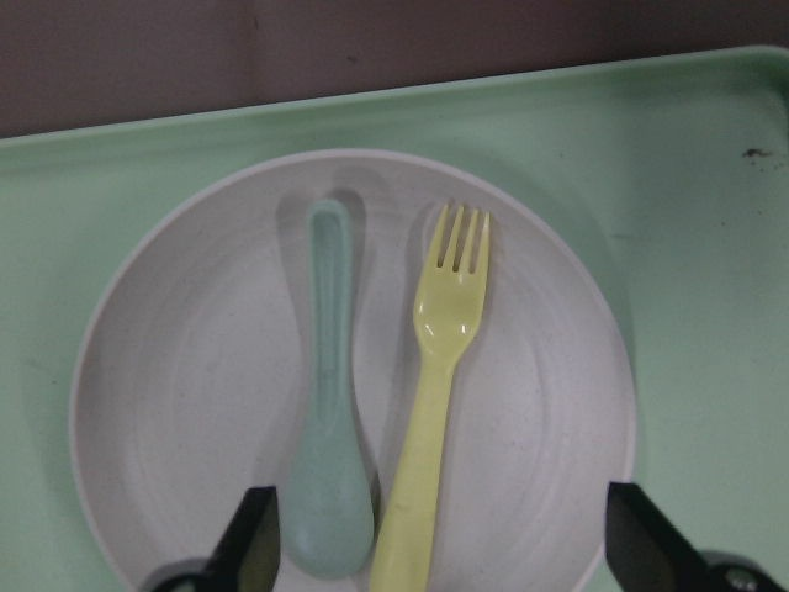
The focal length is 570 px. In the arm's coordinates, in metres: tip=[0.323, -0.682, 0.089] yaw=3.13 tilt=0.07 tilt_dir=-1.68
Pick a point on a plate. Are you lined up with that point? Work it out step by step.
Plate: pixel (190, 389)
Spot straight below the gripper: (428, 444)
Offset right in the picture ≈ -0.090 m
Offset up in the picture ≈ 0.021 m
Picture right, in the arm's axes = (cos(yaw), sin(yaw)) = (cos(3.13), sin(3.13)) = (-1.000, 0.012)
Picture up, in the arm's axes = (-sin(yaw), cos(yaw)) = (-0.012, -1.000)
Move = offset right × picture right + offset up × picture up = -0.090 × (-1.000, 0.012) + 0.021 × (-0.012, -1.000) = (0.090, -0.022) m
Goal = tip + move = (0.323, -0.682) + (0.090, -0.022) = (0.413, -0.704) m
Length of the move = √(0.090² + (-0.022)²) = 0.093 m
Lined up (within 0.02 m)? 0.093 ≥ 0.02, so no
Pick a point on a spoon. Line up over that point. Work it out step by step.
Spoon: pixel (327, 505)
Spot straight below the gripper: (428, 444)
Offset right in the picture ≈ -0.039 m
Offset up in the picture ≈ -0.025 m
Picture right, in the arm's axes = (cos(yaw), sin(yaw)) = (cos(3.13), sin(3.13)) = (-1.000, 0.012)
Picture up, in the arm's axes = (-sin(yaw), cos(yaw)) = (-0.012, -1.000)
Move = offset right × picture right + offset up × picture up = -0.039 × (-1.000, 0.012) + (-0.025) × (-0.012, -1.000) = (0.039, 0.025) m
Goal = tip + move = (0.323, -0.682) + (0.039, 0.025) = (0.362, -0.657) m
Length of the move = √(0.039² + 0.025²) = 0.046 m
Lined up before the move (within 0.02 m)? 0.046 ≥ 0.02, so no
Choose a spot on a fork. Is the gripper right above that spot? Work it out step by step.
Fork: pixel (450, 290)
Spot straight below the gripper: (428, 444)
Offset right in the picture ≈ 0.009 m
Offset up in the picture ≈ 0.057 m
Picture right, in the arm's axes = (cos(yaw), sin(yaw)) = (cos(3.13), sin(3.13)) = (-1.000, 0.012)
Picture up, in the arm's axes = (-sin(yaw), cos(yaw)) = (-0.012, -1.000)
Move = offset right × picture right + offset up × picture up = 0.009 × (-1.000, 0.012) + 0.057 × (-0.012, -1.000) = (-0.010, -0.057) m
Goal = tip + move = (0.323, -0.682) + (-0.010, -0.057) = (0.313, -0.739) m
Length of the move = √((-0.010)² + (-0.057)²) = 0.058 m
Lined up (within 0.02 m)? 0.058 ≥ 0.02, so no
